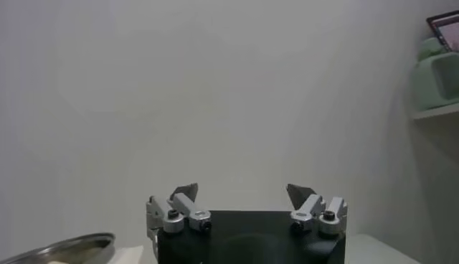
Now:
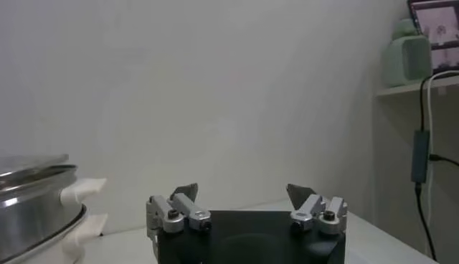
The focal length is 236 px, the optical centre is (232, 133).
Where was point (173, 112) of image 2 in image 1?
[202, 161]
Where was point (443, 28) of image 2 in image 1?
out of view
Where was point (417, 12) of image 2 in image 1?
[440, 29]
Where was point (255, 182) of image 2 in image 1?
hidden
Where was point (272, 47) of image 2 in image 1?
[293, 85]
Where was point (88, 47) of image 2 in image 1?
[119, 109]
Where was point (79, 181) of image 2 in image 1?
[117, 255]
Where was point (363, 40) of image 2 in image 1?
[386, 65]
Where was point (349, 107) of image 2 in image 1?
[383, 135]
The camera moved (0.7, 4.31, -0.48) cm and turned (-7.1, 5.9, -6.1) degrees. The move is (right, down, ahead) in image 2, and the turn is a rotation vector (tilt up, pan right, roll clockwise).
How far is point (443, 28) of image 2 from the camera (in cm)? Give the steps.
Match in image 1: out of view, so can't triangulate
Depth by eye ~ 75.2 cm
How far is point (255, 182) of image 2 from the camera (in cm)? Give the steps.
Match in image 1: hidden, so can't triangulate
Depth by eye ~ 69.7 cm
